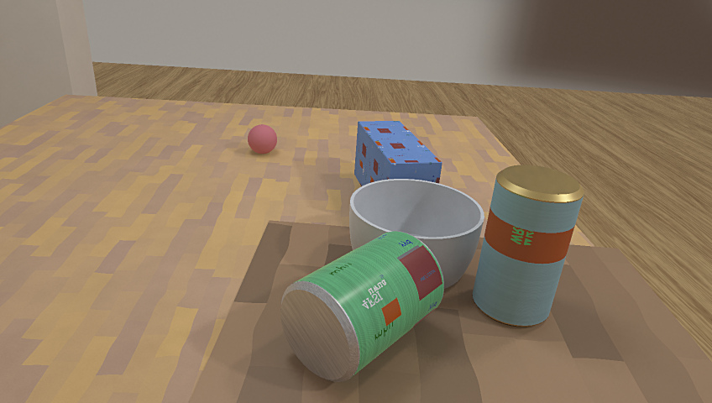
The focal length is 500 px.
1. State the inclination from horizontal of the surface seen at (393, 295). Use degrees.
51°
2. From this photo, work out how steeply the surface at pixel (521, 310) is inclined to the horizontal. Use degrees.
90°
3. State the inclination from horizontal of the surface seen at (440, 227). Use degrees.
76°
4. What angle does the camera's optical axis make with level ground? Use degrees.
26°
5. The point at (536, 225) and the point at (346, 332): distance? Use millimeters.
164 mm
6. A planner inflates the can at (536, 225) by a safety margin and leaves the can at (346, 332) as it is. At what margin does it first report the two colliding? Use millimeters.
45 mm
